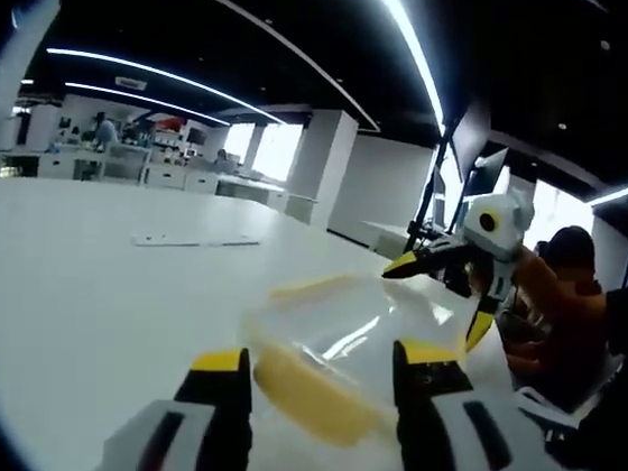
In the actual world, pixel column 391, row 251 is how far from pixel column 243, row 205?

2.05m

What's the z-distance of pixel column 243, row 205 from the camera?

1.02m

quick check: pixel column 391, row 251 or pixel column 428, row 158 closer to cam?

Pixel column 391, row 251

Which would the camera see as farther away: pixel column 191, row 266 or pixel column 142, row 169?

Pixel column 142, row 169

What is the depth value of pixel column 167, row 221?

0.48m

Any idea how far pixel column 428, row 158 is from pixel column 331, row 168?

2.22m

